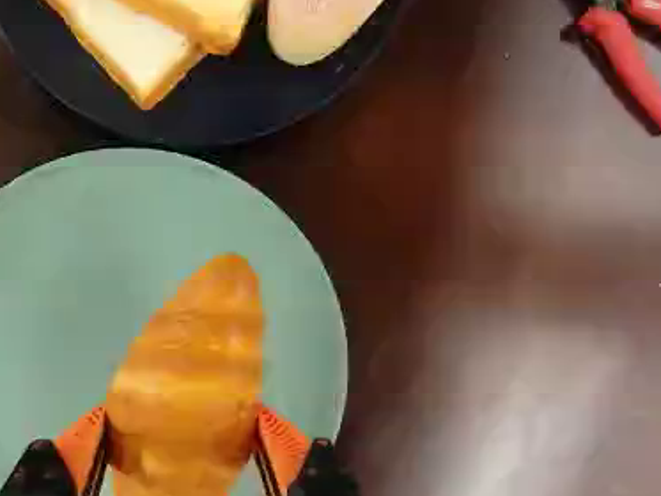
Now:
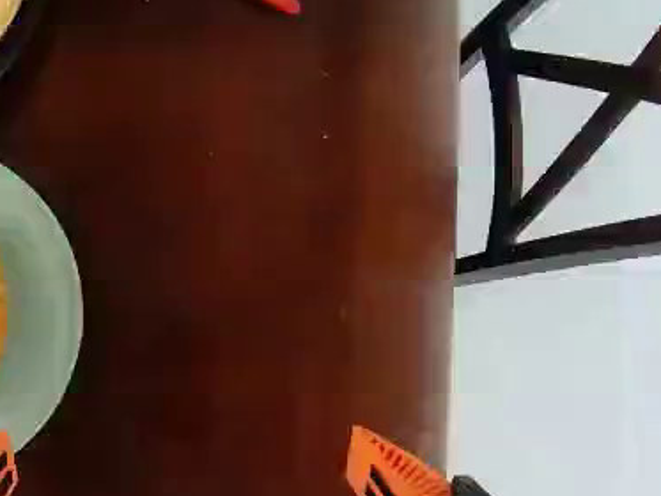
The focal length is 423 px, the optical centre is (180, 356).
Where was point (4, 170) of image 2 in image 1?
[290, 226]
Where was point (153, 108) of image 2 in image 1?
[475, 192]
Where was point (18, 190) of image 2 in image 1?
[300, 254]
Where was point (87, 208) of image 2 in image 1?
[362, 292]
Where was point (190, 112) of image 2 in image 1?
[518, 210]
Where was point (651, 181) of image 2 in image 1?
out of view
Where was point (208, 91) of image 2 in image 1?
[546, 190]
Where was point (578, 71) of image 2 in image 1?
out of view
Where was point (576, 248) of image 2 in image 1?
out of view
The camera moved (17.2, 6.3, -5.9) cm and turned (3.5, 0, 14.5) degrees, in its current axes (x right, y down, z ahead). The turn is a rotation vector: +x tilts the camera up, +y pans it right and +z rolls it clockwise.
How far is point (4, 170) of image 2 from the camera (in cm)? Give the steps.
Match in image 1: (290, 226)
Lens distortion: small
With the camera's turn undone = (290, 226) rotated by (-3.5, 0, -14.5) degrees = (256, 231)
Shift in x = 256 - 4 = 252 px
Pixels from centre = 256 - 180 = 76 px
Depth = (focal length · move right - pixels from centre · move ahead) / shift = (423 · 17.2 - 76 · (-5.9)) / 252 = (7275.6 - (-448.4)) / 252 = 7724 / 252 = 30.7 cm
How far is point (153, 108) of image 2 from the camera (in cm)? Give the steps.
Match in image 1: (475, 192)
Lens distortion: small
With the camera's turn undone = (475, 192) rotated by (-3.5, 0, -14.5) degrees = (421, 155)
Shift in x = 421 - 153 = 268 px
Pixels from centre = 421 - 180 = 241 px
Depth = (focal length · move right - pixels from centre · move ahead) / shift = (423 · 17.2 - 241 · (-5.9)) / 268 = (7275.6 - (-1421.9)) / 268 = 8697.5 / 268 = 32.5 cm
